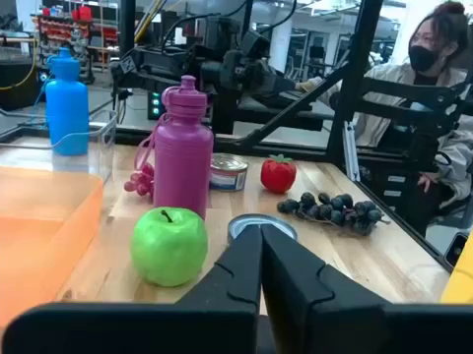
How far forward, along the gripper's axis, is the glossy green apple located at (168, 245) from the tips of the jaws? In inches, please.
6.4 in
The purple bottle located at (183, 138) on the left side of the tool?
Yes
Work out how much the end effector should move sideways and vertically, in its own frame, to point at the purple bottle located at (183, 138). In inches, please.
Left by 2.7 in, down by 1.1 in
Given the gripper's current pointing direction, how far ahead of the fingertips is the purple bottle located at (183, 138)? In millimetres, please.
281 mm
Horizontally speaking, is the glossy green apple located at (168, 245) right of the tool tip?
No
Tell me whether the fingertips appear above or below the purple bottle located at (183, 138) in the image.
Below
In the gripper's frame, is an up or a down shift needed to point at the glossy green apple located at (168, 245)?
Down
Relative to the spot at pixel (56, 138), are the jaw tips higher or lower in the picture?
Lower
